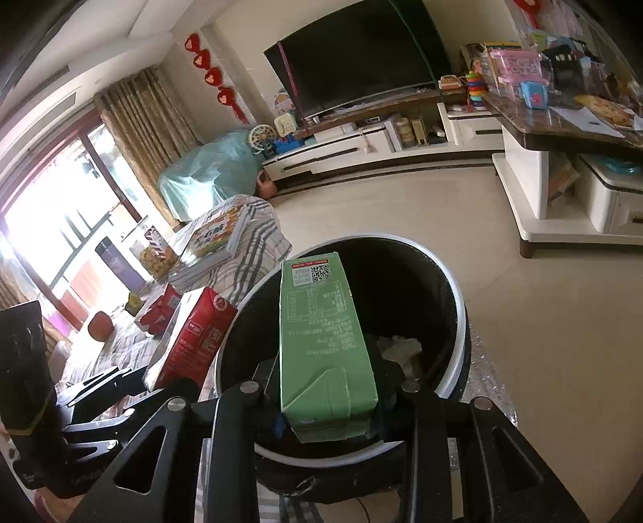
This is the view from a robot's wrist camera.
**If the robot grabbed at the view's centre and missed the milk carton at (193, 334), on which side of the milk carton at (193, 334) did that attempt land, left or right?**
right

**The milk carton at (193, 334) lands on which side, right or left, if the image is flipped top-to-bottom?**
left

